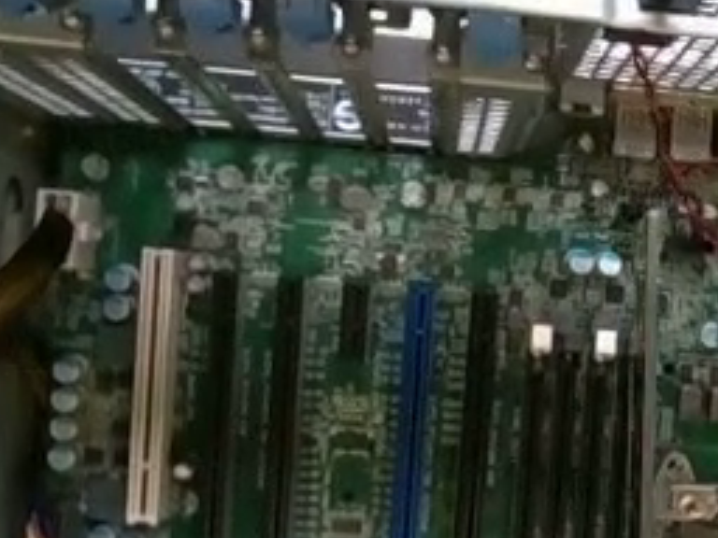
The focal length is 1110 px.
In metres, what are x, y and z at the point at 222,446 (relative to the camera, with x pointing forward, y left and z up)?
(0.360, 0.043, -0.057)

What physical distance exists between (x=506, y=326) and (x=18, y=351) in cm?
15.1

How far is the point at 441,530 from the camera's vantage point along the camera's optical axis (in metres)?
0.362

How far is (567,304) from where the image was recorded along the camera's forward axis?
14.27 inches

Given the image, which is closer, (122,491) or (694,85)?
(694,85)

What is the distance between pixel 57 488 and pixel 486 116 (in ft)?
0.608

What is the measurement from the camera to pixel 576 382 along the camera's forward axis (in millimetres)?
358

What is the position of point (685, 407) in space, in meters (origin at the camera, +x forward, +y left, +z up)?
(0.354, -0.108, -0.046)

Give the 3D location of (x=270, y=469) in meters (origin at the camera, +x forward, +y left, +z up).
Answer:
(0.361, 0.028, -0.065)

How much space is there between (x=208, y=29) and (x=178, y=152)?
122mm

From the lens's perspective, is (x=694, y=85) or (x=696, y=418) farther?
(x=696, y=418)

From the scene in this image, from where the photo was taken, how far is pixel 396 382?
365mm

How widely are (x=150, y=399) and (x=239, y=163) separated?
0.081 metres

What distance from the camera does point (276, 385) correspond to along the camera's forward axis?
364mm

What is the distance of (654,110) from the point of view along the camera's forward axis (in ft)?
1.125

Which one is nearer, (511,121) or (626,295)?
(511,121)

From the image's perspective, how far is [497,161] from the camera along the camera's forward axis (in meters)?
0.368

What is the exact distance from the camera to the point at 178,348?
14.44 inches

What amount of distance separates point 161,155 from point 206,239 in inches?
1.20

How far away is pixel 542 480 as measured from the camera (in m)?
0.358

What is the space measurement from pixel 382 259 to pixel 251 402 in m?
0.063
